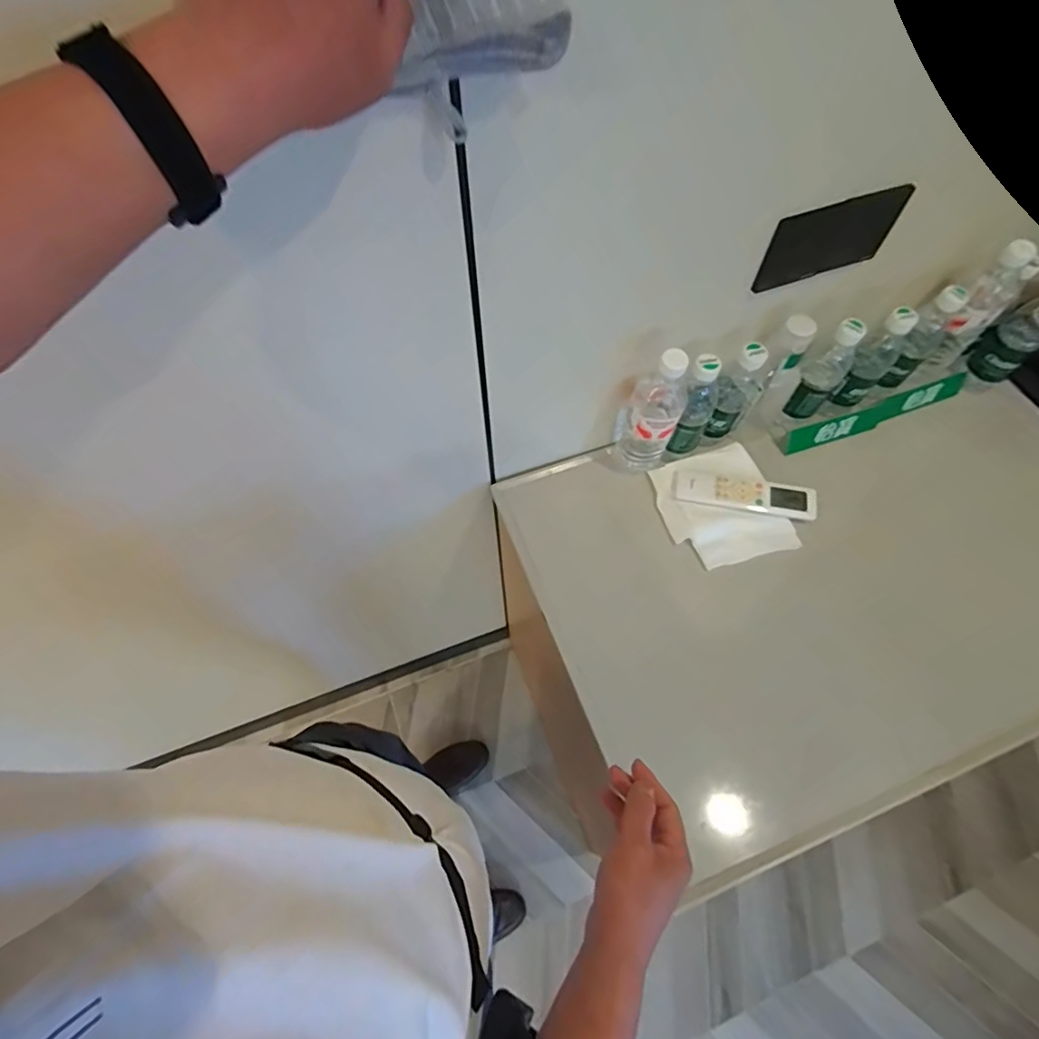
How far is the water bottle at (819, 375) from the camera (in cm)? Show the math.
Edges: (863, 323), (787, 417)
Actual span: about 16.7 cm
Span in pixels = sqrt((863 - 787)^2 + (417 - 323)^2) = 121 px
Focal length: about 550 px
Depth = focal length * actual span / span in pixels = 550 * 16.7 / 121 = 75.9 cm
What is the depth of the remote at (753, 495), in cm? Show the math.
Edges: (671, 483), (817, 506)
Actual span: about 20.6 cm
Span in pixels = sqrt((817 - 671)^2 + (506 - 483)^2) = 148 px
Depth = focal length * actual span / span in pixels = 550 * 20.6 / 148 = 76.6 cm
